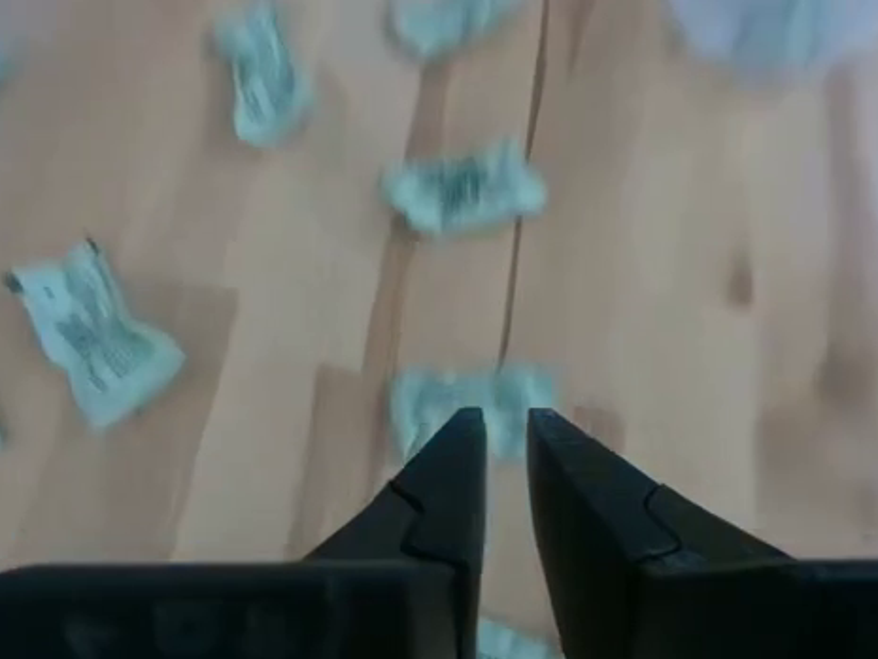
### Tell me whether the jaws would still fall short of the packet near (x=429, y=408) once pushed 0.2 metres along their axis. (Y/N)
N.

### Exercise: find the lateral displacement from the fingertips to the packet near (x=429, y=408). Give it in meters.
Left 0.020 metres.

